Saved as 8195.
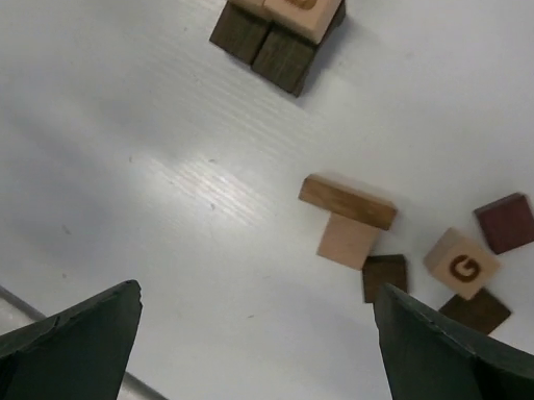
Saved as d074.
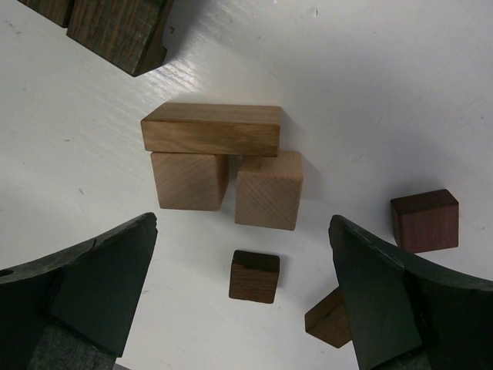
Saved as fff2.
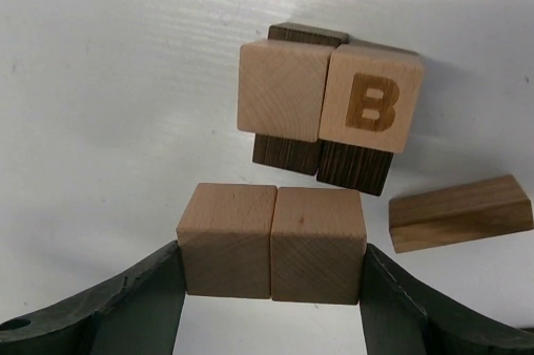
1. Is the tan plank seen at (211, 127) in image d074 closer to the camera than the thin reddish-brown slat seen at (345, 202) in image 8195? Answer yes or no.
Yes
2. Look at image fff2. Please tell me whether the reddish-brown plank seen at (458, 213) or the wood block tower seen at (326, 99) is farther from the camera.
The reddish-brown plank
